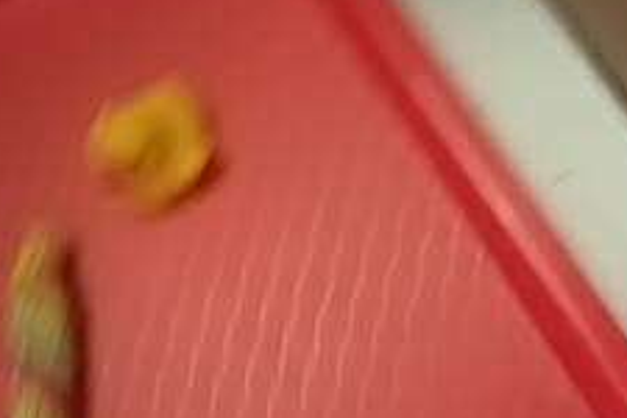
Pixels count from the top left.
How wide is the duck where the fingers would close on it? Measure in m. No need to be exact. Answer in JSON.

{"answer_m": 0.04}

What's the length of the vector from the duck at x=154, y=146 to the tray at x=436, y=399? Measure in m. No need to be exact. Answer in JSON.

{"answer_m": 0.11}

